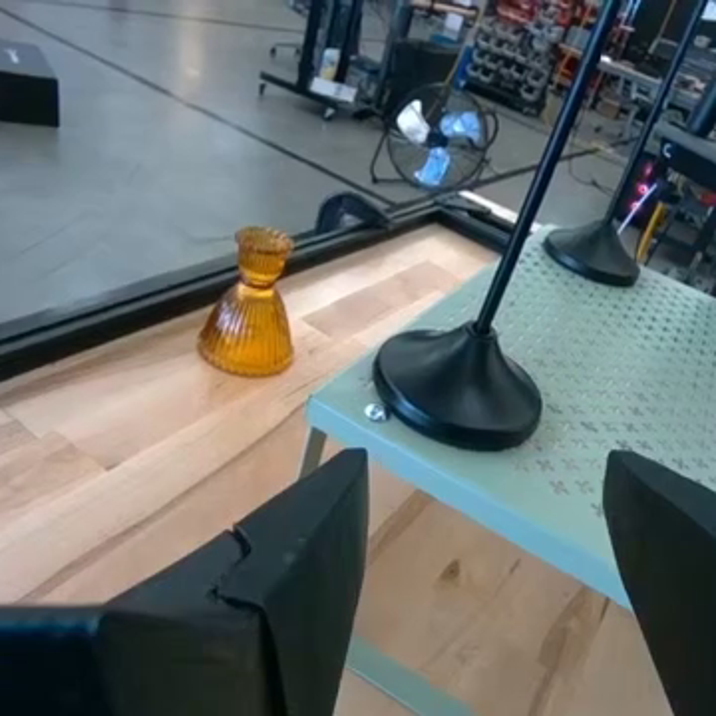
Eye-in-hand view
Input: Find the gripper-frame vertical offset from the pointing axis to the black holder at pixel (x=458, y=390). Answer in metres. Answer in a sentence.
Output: The up/down move of the end effector in its own frame that lines it up with the black holder at pixel (x=458, y=390) is 0.041 meters down.
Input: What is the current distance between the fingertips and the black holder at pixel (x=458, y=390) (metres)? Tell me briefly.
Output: About 0.144 meters from the black holder at pixel (x=458, y=390).
